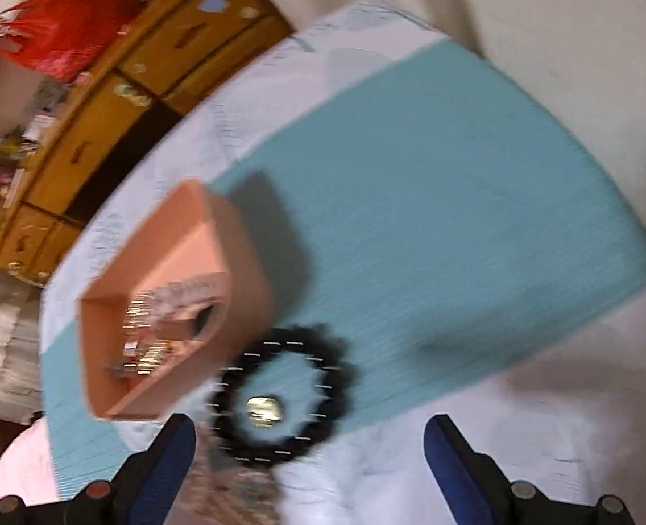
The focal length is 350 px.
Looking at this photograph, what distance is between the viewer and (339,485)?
6.24 inches

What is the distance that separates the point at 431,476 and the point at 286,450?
8.0 cm

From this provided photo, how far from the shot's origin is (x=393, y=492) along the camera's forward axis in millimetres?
145

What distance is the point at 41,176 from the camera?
70.9 cm

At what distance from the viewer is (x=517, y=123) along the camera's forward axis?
182 millimetres

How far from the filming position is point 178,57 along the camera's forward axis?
2.142 ft

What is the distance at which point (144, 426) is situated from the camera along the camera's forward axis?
0.795 feet

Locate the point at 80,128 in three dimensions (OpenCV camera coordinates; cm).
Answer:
(-59.2, -37.0, 67.4)

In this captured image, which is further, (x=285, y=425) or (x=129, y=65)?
(x=129, y=65)

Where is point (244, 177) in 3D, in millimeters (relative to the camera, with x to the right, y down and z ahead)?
(-63, -71, 274)

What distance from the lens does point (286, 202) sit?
0.796 ft

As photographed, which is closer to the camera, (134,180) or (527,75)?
(527,75)

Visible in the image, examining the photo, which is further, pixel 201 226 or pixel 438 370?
pixel 201 226

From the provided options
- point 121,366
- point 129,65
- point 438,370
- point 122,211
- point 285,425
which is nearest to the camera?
point 438,370

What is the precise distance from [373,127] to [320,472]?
8.78 inches

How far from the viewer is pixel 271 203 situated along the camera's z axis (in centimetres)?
24.9

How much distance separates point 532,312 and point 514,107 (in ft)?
0.440

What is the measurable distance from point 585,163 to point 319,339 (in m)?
0.191

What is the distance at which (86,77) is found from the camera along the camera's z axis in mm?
681

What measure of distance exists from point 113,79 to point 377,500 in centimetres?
89.4

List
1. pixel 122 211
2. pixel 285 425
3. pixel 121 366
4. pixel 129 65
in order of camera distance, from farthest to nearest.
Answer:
pixel 129 65 > pixel 122 211 > pixel 121 366 > pixel 285 425

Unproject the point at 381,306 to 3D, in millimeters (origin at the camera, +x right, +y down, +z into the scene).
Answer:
(31, 23, 185)

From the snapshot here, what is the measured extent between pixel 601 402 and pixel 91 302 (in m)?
0.390
